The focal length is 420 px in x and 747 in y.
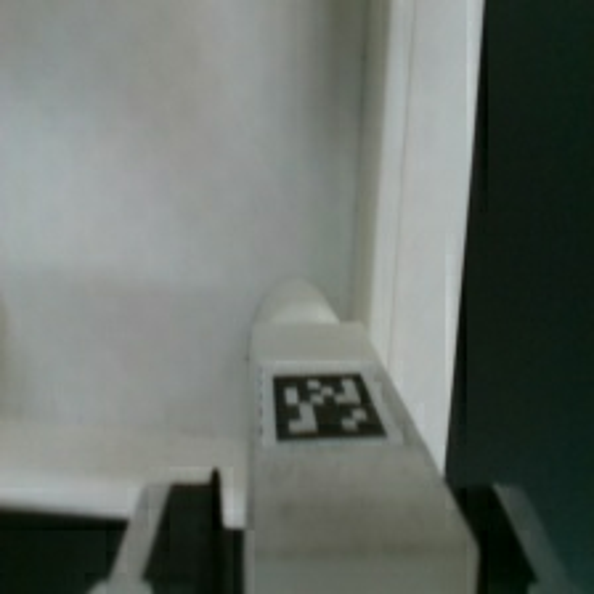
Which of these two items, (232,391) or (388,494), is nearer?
(388,494)

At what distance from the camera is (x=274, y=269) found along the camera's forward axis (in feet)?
0.487

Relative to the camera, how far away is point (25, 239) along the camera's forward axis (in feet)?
0.456

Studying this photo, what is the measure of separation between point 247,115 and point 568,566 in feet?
0.547

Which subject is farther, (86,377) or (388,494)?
(86,377)

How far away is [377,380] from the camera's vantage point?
3.63 inches

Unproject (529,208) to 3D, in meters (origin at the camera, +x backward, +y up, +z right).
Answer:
(-0.157, 0.018, 0.085)

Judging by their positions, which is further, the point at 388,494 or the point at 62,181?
the point at 62,181

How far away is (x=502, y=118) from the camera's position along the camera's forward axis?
0.500ft

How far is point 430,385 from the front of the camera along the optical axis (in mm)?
132

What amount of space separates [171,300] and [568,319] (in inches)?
5.93

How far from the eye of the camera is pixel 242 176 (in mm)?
144

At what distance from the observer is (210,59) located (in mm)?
140

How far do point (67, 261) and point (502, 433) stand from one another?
0.537 ft

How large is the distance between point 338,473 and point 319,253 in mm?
84

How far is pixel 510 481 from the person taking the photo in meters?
0.168

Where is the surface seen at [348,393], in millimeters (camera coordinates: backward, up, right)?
(-89, -12, 10)

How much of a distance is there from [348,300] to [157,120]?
7.5cm

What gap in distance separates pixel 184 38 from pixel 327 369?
0.083 m

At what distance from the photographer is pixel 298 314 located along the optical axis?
12.9cm

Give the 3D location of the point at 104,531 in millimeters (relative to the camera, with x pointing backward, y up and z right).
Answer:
(-152, -49, -71)
